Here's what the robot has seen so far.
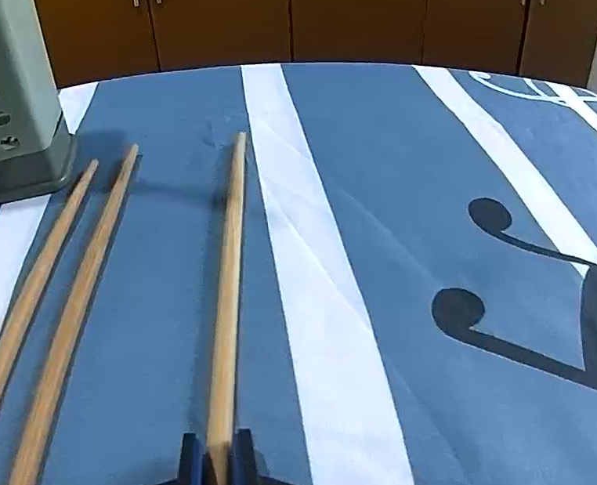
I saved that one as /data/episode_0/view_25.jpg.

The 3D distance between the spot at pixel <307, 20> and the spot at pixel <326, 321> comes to 129.9 centimeters.
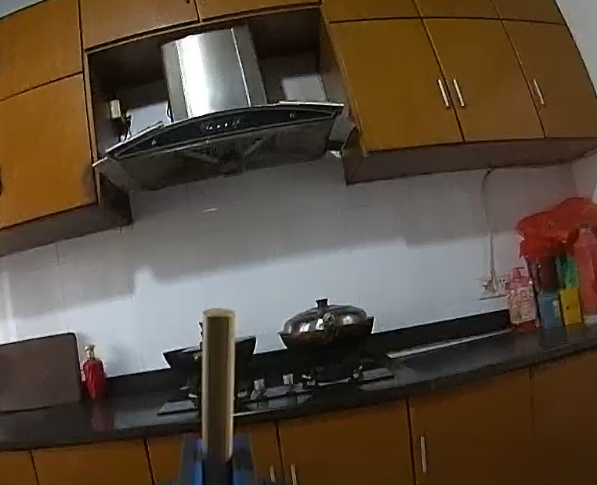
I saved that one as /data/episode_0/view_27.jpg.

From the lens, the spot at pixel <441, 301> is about 190.0 centimeters away.
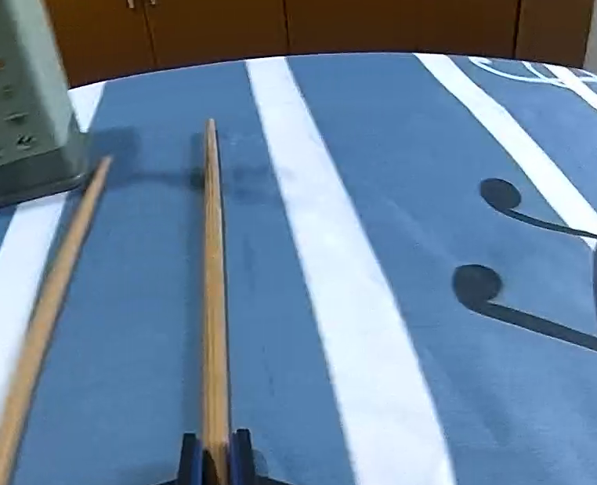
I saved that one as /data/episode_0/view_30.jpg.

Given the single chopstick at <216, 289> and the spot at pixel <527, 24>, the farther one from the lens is the spot at pixel <527, 24>.
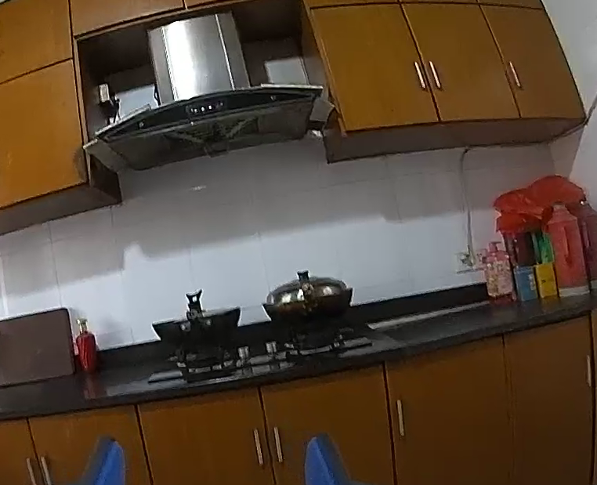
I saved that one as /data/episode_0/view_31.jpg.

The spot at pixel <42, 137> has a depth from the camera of 157.8 centimeters.
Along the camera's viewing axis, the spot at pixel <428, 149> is 204.6 centimeters out.
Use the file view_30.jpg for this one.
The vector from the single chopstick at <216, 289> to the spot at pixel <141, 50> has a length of 126.2 centimeters.
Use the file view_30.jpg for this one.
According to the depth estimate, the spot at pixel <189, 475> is 9.1 centimeters from the camera.
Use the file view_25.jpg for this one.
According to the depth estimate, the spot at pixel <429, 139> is 26.5 centimeters from the camera.
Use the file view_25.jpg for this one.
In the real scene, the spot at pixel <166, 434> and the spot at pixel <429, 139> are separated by 21.2 centimeters, point to point.
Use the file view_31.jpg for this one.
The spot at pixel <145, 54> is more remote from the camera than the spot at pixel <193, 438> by 60.3 centimeters.
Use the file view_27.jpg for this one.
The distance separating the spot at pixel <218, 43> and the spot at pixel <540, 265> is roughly 152.4 centimeters.
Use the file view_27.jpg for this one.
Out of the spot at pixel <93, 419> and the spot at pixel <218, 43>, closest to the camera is the spot at pixel <93, 419>.
